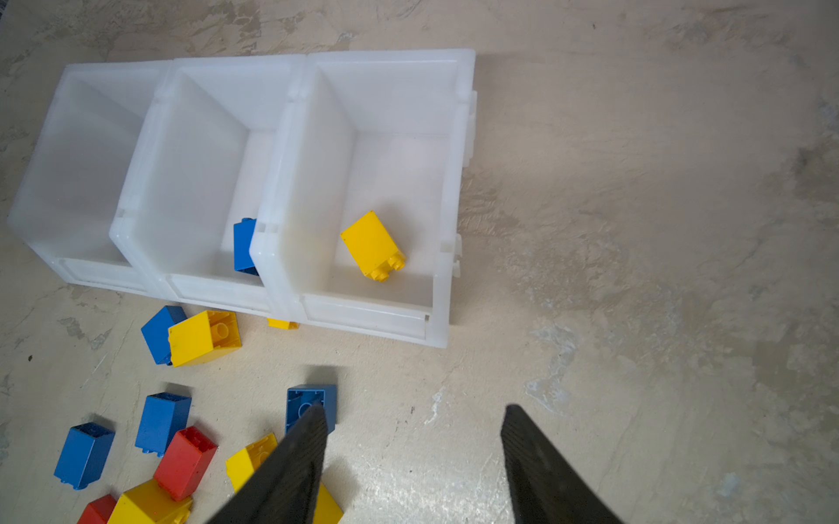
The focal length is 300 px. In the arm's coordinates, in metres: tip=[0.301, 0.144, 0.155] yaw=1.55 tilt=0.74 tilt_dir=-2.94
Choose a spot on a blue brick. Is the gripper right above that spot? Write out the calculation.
Blue brick: pixel (304, 394)
Spot straight below the gripper: (448, 375)
Error right in the picture ≈ -0.112 m
Error up in the picture ≈ -0.012 m
Picture right, in the arm's axes = (cos(yaw), sin(yaw)) = (cos(1.55), sin(1.55)) = (0.021, 1.000)
Picture up, in the arm's axes = (-sin(yaw), cos(yaw)) = (-1.000, 0.021)
Move = error right × picture right + error up × picture up = -0.112 × (0.021, 1.000) + (-0.012) × (-1.000, 0.021) = (0.010, -0.112) m
New position = tip + move = (0.301, 0.144) + (0.010, -0.112) = (0.311, 0.032) m
Distance to move = √(0.010² + (-0.112)²) = 0.112 m
Lined up (within 0.02 m)? 0.112 ≥ 0.02, so no
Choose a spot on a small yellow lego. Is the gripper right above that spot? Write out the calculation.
Small yellow lego: pixel (377, 255)
Spot straight below the gripper: (448, 375)
Error right in the picture ≈ -0.047 m
Error up in the picture ≈ 0.083 m
Picture right, in the arm's axes = (cos(yaw), sin(yaw)) = (cos(1.55), sin(1.55)) = (0.021, 1.000)
Picture up, in the arm's axes = (-sin(yaw), cos(yaw)) = (-1.000, 0.021)
Move = error right × picture right + error up × picture up = -0.047 × (0.021, 1.000) + 0.083 × (-1.000, 0.021) = (-0.084, -0.045) m
New position = tip + move = (0.301, 0.144) + (-0.084, -0.045) = (0.217, 0.099) m
Distance to move = √((-0.084)² + (-0.045)²) = 0.095 m
Lined up (within 0.02 m)? 0.095 ≥ 0.02, so no
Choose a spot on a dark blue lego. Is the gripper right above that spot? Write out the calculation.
Dark blue lego: pixel (88, 441)
Spot straight below the gripper: (448, 375)
Error right in the picture ≈ -0.318 m
Error up in the picture ≈ -0.054 m
Picture right, in the arm's axes = (cos(yaw), sin(yaw)) = (cos(1.55), sin(1.55)) = (0.021, 1.000)
Picture up, in the arm's axes = (-sin(yaw), cos(yaw)) = (-1.000, 0.021)
Move = error right × picture right + error up × picture up = -0.318 × (0.021, 1.000) + (-0.054) × (-1.000, 0.021) = (0.047, -0.319) m
New position = tip + move = (0.301, 0.144) + (0.047, -0.319) = (0.348, -0.175) m
Distance to move = √(0.047² + (-0.319)²) = 0.322 m
Lined up (within 0.02 m)? 0.322 ≥ 0.02, so no
